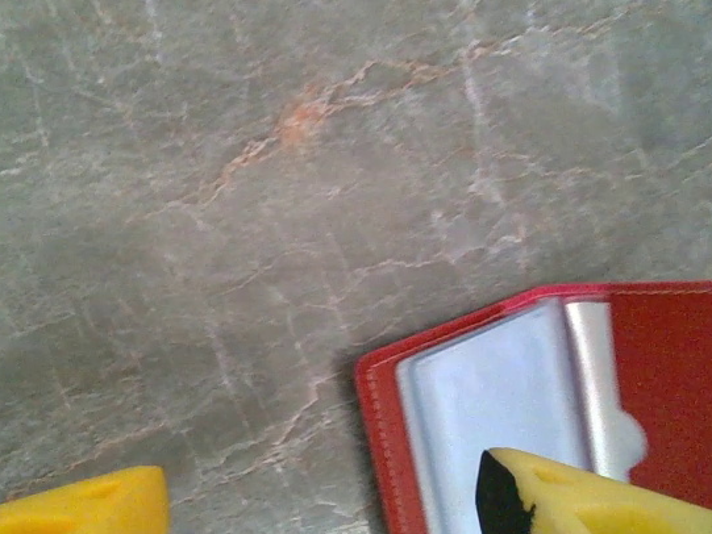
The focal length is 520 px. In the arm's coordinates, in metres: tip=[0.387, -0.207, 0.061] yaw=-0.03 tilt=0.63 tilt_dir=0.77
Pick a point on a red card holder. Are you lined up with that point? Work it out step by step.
Red card holder: at (677, 329)
Where the gripper would land if it went straight down: (241, 416)
Offset right in the picture ≈ 0.120 m
Offset up in the picture ≈ 0.020 m
Picture right, in the arm's axes = (cos(yaw), sin(yaw)) = (cos(-0.03), sin(-0.03)) = (1.000, -0.030)
Picture up, in the arm's axes = (-sin(yaw), cos(yaw)) = (0.030, 1.000)
Move = offset right × picture right + offset up × picture up = 0.120 × (1.000, -0.030) + 0.020 × (0.030, 1.000) = (0.121, 0.016) m
Target = tip + move = (0.387, -0.207) + (0.121, 0.016) = (0.508, -0.191) m
Length of the move = √(0.121² + 0.016²) = 0.122 m
Lined up (within 0.02 m)? 0.122 ≥ 0.02, so no
